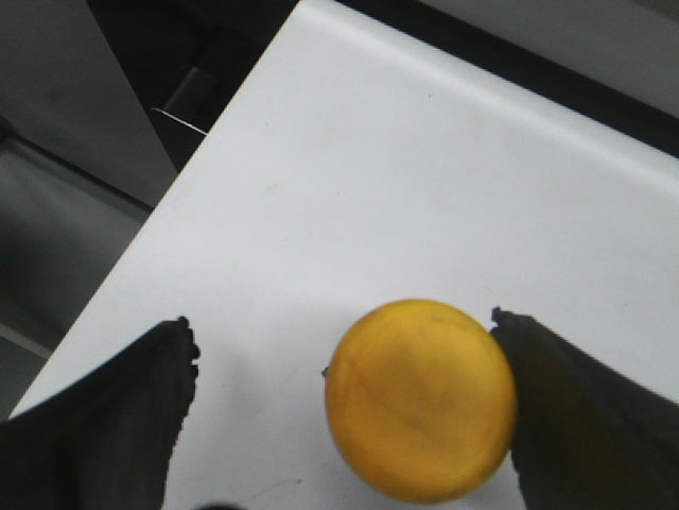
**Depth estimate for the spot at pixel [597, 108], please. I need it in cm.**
about 22cm

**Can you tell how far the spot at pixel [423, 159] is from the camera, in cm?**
about 20cm

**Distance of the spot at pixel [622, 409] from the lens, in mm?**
about 75mm

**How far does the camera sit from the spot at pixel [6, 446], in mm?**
about 65mm

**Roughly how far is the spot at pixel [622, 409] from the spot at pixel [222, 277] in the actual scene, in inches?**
about 5in

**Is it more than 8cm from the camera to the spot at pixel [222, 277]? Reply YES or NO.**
YES

